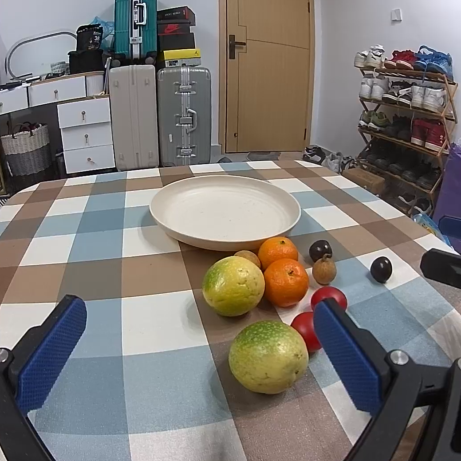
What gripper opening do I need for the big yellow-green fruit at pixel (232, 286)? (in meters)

~0.054 meters

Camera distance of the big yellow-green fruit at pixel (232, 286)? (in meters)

~0.229 meters

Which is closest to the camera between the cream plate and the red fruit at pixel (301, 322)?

the red fruit

